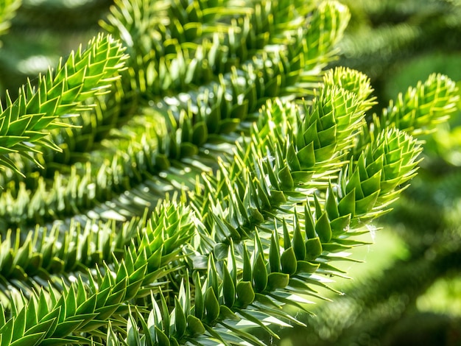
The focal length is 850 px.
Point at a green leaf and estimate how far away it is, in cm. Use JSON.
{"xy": [289, 261], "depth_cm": 80.8}
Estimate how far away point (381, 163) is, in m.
0.830
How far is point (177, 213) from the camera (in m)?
0.855
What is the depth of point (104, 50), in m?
0.914
